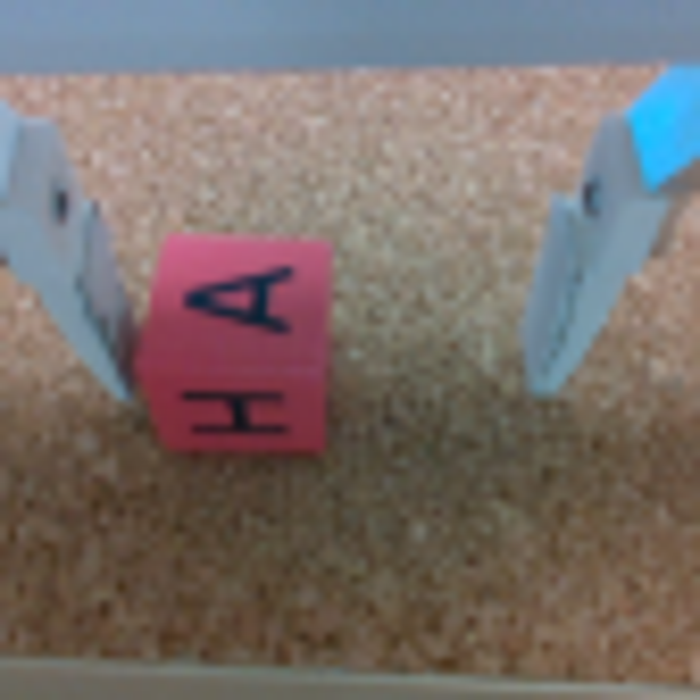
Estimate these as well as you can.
The pink block located at <237, 354> vs point <229, 95>, which is nearer the lens?

the pink block located at <237, 354>

Next: point <379, 304> or point <254, 429>, which is closer to the camera?

point <254, 429>

How far away from the viewer does point <137, 262> sit? (Unit: cm)

about 21.0 centimetres

Depth estimate for point <545, 629>, please. (Unit: cm)

about 16.5 centimetres

Determine whether point <362, 412> is positioned at a distance of less than 30 centimetres from the camera. (yes/no)

yes

What depth would a depth sensor at the camera report for point <362, 204>? (Unit: cm)

about 22.2 centimetres

Can you measure the pink block located at <237, 354> to point <545, 629>? (Unit: cm)

about 7.7 centimetres

